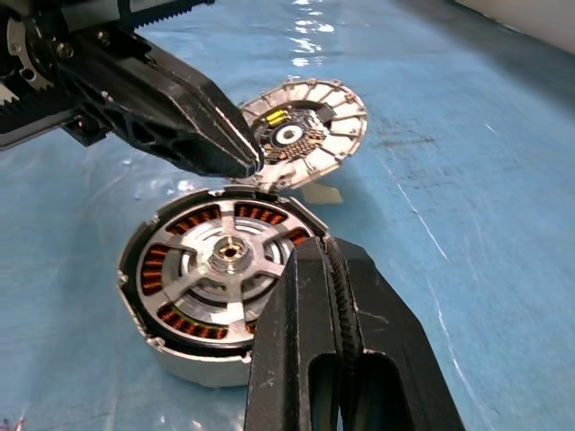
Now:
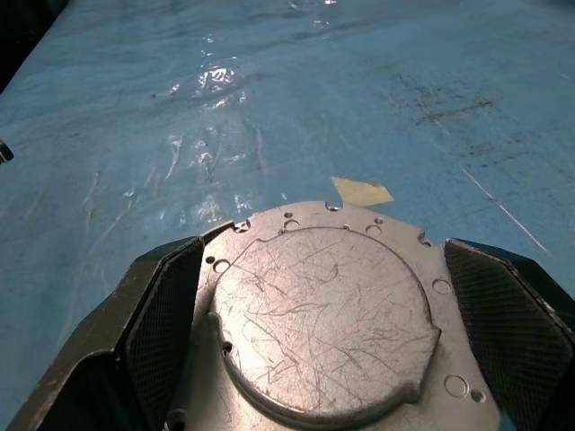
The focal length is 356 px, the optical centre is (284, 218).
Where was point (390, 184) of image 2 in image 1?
[343, 190]
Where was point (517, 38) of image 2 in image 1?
[468, 93]
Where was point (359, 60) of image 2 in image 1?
hidden
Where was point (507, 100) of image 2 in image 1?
[446, 141]
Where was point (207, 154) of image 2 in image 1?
hidden
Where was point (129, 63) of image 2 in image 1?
hidden
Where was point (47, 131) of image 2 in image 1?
hidden
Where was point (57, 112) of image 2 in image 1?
hidden
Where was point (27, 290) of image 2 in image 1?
[32, 225]
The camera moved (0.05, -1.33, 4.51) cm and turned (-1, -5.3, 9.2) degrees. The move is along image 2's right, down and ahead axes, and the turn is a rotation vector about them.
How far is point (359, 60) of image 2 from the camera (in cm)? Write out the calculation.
In image 1: hidden, so can't triangulate
Depth ≈ 31.4 cm
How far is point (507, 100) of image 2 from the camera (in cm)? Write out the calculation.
In image 1: (446, 141)
Lens distortion: small
Corrected for the turn = (446, 141) rotated by (1, 5.3, -9.2) degrees = (472, 102)
Parallax in x = 472 − 507 = -35 px
Pixels from centre = 472 − 284 = 188 px
Depth = (focal length × move right − pixels from centre × move ahead) / parallax = (356 × 0.05 − 188 × 4.51) / (-35) = (17.8 − 847.88) / (-35) = -830.08 / (-35) = 23.7 cm
